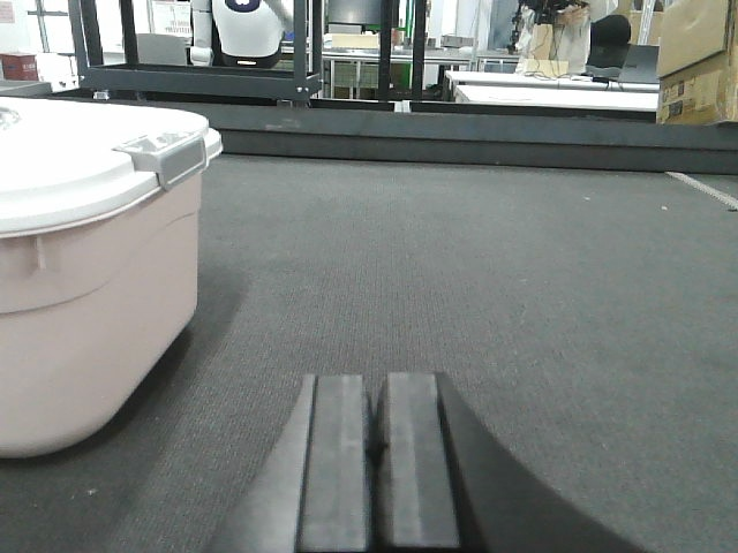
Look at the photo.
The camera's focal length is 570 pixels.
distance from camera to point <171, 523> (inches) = 10.6
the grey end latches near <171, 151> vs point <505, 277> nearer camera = grey end latches near <171, 151>
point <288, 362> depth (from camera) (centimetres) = 40.1
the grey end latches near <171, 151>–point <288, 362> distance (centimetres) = 16.6
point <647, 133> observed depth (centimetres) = 95.4
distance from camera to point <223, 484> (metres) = 0.293
